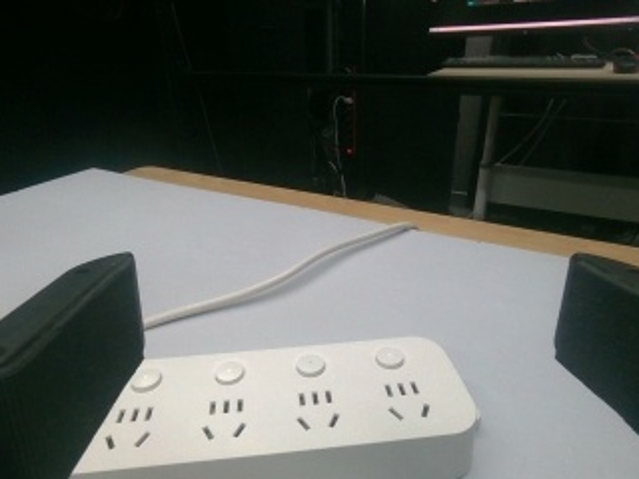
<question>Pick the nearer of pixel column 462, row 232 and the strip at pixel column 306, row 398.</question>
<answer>The strip at pixel column 306, row 398.</answer>
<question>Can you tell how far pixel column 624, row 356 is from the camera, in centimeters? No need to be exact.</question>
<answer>~8 cm.</answer>
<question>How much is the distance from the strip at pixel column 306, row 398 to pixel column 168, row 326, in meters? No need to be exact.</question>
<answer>~0.15 m.</answer>
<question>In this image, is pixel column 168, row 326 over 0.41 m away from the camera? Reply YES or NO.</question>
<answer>NO.</answer>
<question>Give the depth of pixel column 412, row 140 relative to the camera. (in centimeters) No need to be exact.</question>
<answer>~205 cm.</answer>
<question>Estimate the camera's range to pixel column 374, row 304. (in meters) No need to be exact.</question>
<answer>~0.34 m.</answer>
